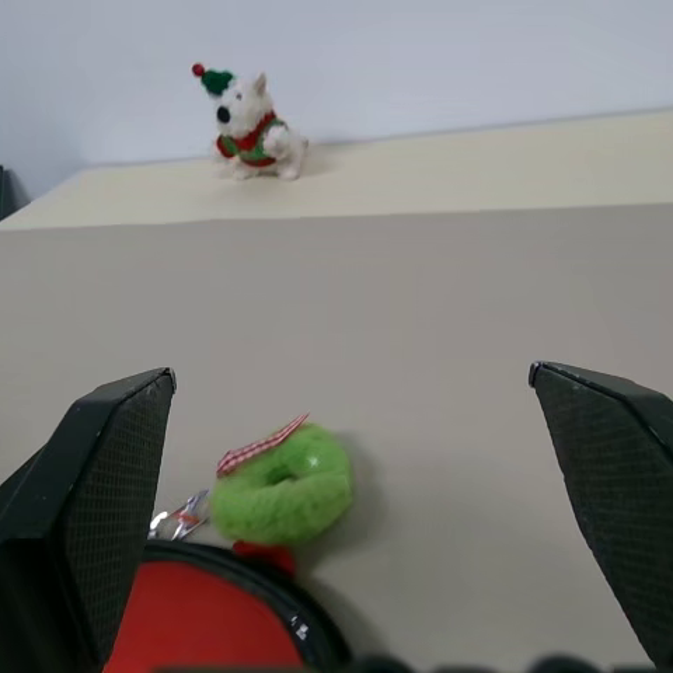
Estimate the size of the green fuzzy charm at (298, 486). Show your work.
Real size ~ 6.5 cm
Opposite edges: (222, 535), (346, 456)
Size in pixels = sqrt((346 - 222)**2 + (535 - 456)**2) = 147 px
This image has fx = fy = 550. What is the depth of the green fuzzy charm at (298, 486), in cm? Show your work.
Depth = focal length * real size / size in pixels = 550 * 6.5 / 147 = 24.3 cm
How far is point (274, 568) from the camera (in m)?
0.219
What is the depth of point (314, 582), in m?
0.224
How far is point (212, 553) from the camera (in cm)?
22.7
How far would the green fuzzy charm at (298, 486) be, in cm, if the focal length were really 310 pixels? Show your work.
Depth = focal length * real size / size in pixels = 310 * 6.5 / 147 = 13.7 cm
